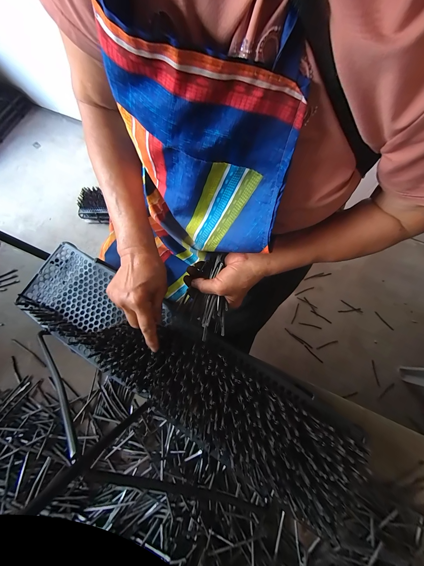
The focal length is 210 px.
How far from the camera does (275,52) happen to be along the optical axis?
13.5 centimetres

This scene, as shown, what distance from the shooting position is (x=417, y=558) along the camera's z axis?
317mm

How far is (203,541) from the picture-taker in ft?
1.064

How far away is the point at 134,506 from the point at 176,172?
510 millimetres

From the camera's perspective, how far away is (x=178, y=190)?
247 mm

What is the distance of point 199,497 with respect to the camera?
13.36 inches

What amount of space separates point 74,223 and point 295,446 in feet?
4.451

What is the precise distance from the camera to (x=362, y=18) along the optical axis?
0.355 feet

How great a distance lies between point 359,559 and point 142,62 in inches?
25.03

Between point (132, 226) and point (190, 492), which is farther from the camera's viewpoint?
point (190, 492)

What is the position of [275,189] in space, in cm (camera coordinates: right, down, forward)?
(6.2, -9.1, 20.3)

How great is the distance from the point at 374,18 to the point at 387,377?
3.689 ft

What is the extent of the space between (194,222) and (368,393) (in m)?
1.023

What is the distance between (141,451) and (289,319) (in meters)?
0.769

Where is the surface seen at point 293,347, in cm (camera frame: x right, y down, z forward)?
(35.8, 28.5, 92.1)

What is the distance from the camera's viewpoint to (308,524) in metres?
0.255

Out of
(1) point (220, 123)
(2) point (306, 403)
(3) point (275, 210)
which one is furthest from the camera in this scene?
(2) point (306, 403)

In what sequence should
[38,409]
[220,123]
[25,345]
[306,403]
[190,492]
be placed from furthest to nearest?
[25,345] > [38,409] > [190,492] > [306,403] > [220,123]

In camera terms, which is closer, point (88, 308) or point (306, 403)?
point (306, 403)

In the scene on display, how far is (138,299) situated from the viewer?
271 millimetres

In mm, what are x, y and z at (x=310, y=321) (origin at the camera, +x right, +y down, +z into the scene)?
(449, 176, 950)

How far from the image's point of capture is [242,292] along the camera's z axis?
310mm

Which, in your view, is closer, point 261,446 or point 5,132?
point 261,446
